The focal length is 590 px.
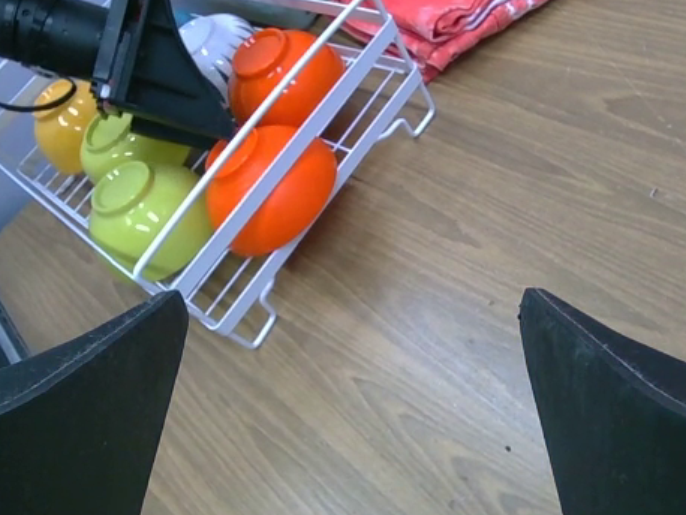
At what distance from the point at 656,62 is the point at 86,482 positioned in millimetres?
471

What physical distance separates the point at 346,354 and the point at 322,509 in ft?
0.341

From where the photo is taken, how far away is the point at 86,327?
57.3 centimetres

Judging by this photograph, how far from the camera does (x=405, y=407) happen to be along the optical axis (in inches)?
15.43

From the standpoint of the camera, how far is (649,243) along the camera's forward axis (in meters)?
0.369

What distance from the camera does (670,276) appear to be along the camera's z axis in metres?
0.353

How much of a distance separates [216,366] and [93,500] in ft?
1.254

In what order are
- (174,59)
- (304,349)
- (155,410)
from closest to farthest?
(155,410)
(174,59)
(304,349)

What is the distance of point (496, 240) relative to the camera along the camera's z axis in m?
0.420

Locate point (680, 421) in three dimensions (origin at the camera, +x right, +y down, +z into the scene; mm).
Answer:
(41, 20, 70)

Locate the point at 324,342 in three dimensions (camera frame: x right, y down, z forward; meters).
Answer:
(-0.013, 0.063, 0.445)

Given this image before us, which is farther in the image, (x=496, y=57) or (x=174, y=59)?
(x=496, y=57)

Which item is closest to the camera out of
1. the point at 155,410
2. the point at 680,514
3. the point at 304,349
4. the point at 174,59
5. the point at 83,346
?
the point at 680,514

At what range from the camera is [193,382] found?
483 millimetres

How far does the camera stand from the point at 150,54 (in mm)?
400

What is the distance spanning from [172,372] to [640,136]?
0.383 metres

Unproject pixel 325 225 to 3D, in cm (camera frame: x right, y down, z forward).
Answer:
(-1.4, -2.7, 50.0)

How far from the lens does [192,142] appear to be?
49.6 centimetres

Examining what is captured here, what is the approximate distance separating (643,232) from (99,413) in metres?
0.361

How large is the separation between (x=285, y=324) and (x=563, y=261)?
0.216 metres

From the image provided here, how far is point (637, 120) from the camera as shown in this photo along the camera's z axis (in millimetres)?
413

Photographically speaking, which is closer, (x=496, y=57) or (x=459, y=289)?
(x=459, y=289)

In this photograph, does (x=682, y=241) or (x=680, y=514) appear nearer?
(x=680, y=514)
